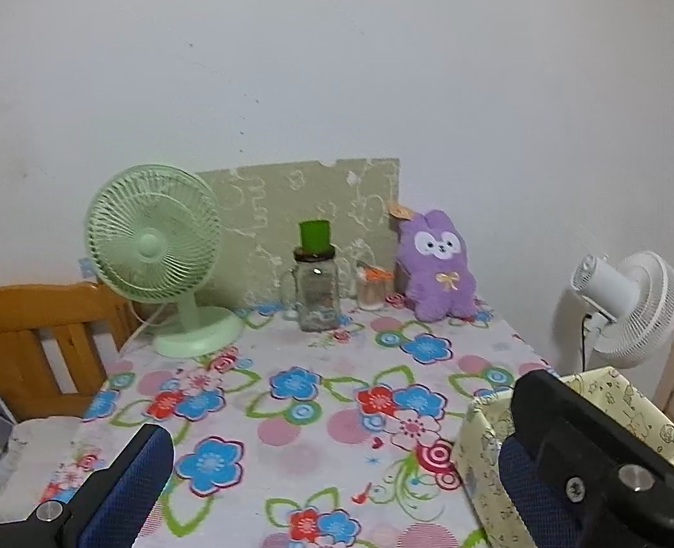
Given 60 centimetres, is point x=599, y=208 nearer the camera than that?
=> No
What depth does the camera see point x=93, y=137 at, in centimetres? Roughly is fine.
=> 64 centimetres
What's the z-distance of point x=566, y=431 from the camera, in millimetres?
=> 69 millimetres
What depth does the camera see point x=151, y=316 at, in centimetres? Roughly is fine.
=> 77 centimetres
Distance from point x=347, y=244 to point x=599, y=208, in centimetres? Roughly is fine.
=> 66 centimetres
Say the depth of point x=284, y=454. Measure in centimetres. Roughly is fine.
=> 41 centimetres
